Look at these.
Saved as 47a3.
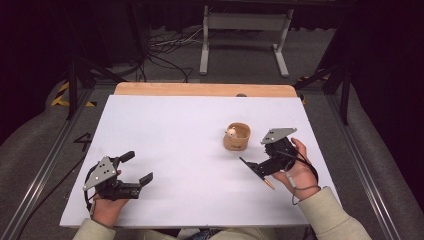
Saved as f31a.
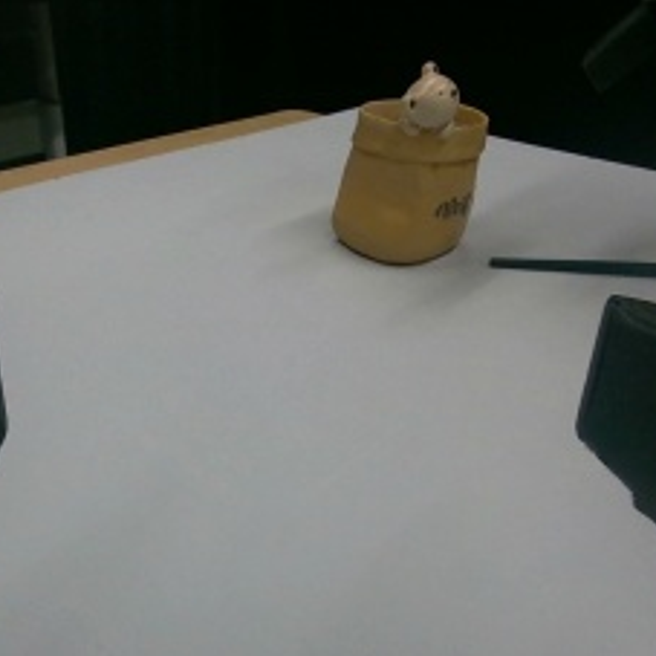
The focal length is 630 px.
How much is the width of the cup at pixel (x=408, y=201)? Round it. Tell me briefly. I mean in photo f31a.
It measures about 3 in.
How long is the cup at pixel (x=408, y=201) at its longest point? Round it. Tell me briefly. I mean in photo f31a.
I'd guess 4 in.
